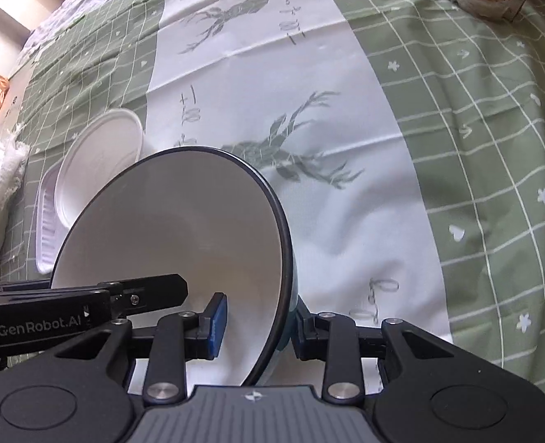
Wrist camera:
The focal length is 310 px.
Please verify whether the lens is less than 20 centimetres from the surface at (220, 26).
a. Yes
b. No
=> b
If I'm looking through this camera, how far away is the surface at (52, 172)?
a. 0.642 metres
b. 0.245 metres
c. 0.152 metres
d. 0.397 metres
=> d
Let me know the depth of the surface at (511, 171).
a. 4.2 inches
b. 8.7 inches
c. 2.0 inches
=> b
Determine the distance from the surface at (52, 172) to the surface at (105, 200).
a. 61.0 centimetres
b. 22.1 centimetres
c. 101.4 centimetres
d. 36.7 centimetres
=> d
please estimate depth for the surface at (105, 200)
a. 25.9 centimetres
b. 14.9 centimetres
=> b
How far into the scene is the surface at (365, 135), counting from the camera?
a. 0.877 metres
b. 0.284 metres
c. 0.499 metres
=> b
